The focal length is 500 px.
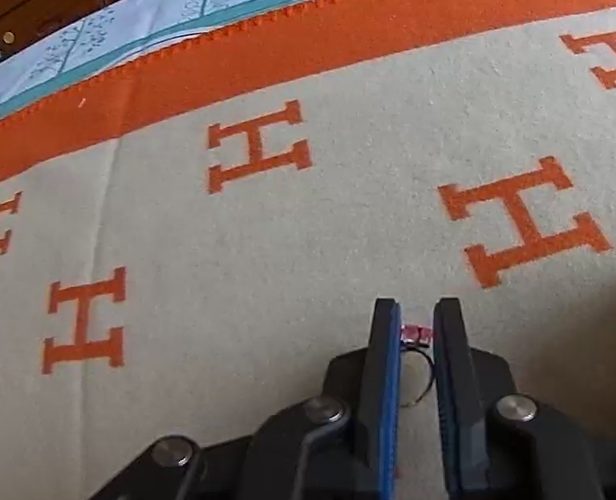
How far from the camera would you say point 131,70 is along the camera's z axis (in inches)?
11.31

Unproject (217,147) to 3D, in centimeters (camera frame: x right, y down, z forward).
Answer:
(-4.2, -4.6, 21.9)

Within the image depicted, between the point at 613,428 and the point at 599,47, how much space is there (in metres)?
0.173

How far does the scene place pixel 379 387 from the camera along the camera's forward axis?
90 millimetres

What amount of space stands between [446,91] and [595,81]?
0.067 m

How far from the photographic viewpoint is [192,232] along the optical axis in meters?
0.194

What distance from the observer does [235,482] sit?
0.246ft

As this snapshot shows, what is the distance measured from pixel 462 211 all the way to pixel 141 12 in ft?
1.042

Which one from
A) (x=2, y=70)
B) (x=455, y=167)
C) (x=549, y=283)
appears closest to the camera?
(x=549, y=283)

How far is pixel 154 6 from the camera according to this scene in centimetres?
34.6

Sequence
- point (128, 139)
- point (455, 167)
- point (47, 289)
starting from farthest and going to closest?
point (128, 139), point (47, 289), point (455, 167)

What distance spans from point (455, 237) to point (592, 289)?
4.8cm

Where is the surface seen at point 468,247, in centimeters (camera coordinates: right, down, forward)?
(5.2, 0.0, 15.4)

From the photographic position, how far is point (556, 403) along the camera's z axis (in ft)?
0.390

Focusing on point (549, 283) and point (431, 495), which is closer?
point (431, 495)

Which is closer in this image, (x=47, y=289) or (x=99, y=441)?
(x=99, y=441)

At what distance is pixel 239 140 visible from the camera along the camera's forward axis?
8.52 inches

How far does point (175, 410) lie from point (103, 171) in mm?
137

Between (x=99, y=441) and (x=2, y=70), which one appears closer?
(x=99, y=441)

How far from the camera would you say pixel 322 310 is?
15.8cm

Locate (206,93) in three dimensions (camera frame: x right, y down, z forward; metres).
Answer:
(-0.056, -0.080, 0.245)

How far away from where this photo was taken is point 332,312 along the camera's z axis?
0.516 feet

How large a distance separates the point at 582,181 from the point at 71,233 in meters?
0.222
